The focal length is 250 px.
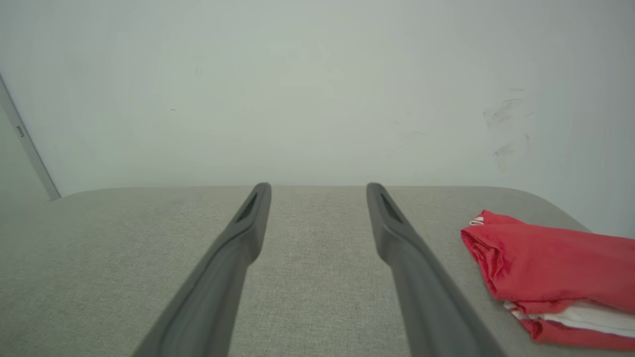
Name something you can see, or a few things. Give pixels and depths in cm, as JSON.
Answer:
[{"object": "garment", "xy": [555, 269], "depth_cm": 22.8}]

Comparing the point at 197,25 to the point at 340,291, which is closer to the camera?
the point at 340,291

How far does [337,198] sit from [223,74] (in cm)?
44.0

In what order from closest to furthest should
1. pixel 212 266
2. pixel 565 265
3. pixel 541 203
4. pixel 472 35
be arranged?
pixel 212 266 < pixel 565 265 < pixel 541 203 < pixel 472 35

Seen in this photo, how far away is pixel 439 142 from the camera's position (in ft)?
1.960

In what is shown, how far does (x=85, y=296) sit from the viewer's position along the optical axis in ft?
0.889

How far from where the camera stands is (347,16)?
52.7cm

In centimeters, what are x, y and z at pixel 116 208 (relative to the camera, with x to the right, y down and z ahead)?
(-40.1, 6.9, 47.7)

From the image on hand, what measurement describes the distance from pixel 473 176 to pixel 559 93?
25.1 centimetres

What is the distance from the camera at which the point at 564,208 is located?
23.90 inches

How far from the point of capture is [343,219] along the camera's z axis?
378 mm

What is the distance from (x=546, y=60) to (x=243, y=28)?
2.219 ft

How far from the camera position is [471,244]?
0.991 feet

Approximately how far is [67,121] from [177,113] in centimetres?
42.4

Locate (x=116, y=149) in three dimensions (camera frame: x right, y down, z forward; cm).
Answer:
(-63.9, -8.2, 76.4)

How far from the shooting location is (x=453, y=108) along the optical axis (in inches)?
22.15

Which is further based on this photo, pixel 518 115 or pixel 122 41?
pixel 122 41

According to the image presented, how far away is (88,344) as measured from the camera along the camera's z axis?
0.221m
